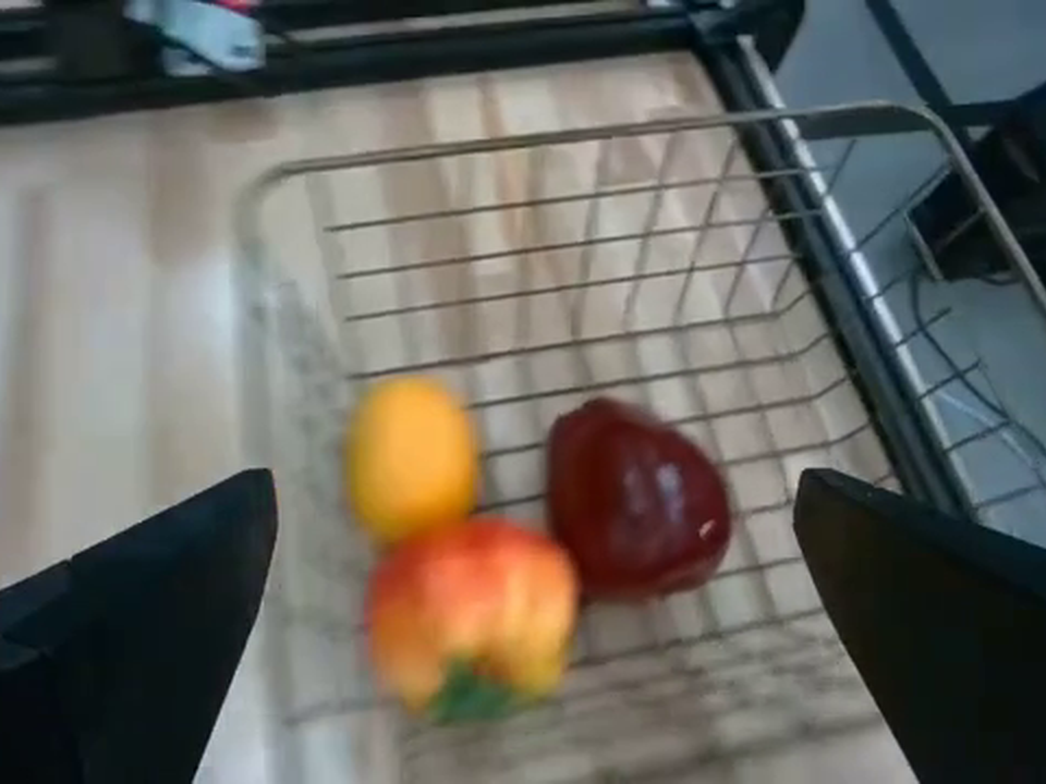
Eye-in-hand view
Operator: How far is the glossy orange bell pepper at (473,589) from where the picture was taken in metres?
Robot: 0.243 m.
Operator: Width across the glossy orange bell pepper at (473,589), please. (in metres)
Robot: 0.072 m.
